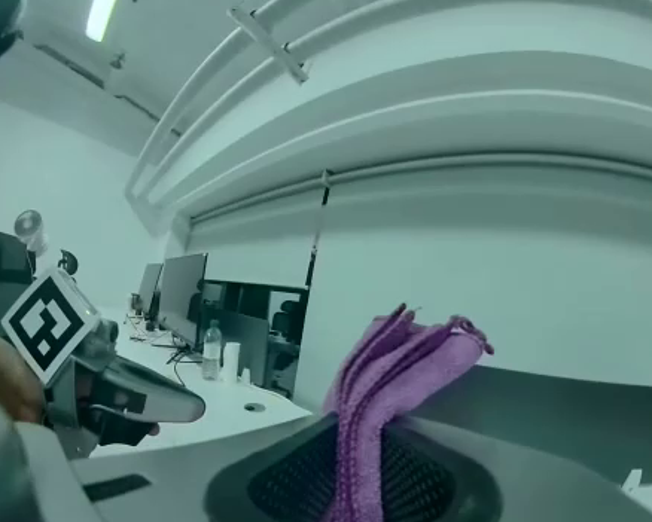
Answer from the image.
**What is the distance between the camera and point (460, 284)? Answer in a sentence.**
The depth is 67.0 cm.

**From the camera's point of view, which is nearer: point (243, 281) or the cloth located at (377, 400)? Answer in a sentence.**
The closer one is the cloth located at (377, 400).

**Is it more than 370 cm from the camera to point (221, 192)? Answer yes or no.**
no

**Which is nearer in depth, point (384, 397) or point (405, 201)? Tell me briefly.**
Looks like point (384, 397).

